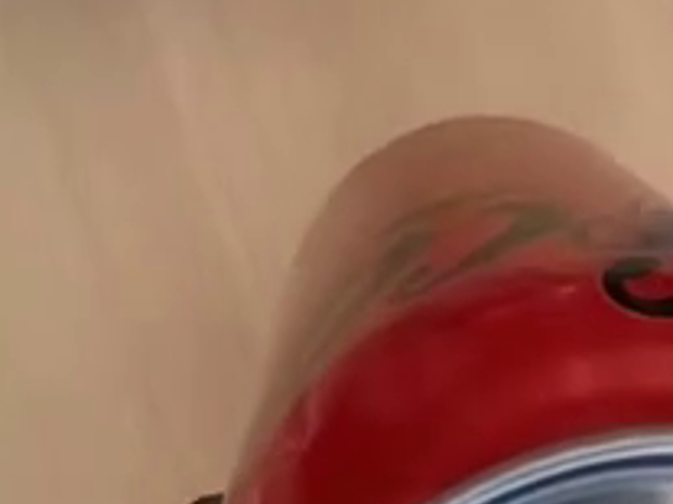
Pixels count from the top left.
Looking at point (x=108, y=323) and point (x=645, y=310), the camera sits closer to point (x=645, y=310).
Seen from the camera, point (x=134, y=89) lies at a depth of 208 mm.
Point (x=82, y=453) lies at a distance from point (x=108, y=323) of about 25 mm.
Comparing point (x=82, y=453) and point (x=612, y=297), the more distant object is point (x=82, y=453).
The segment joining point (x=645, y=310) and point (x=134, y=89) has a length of 154 mm.
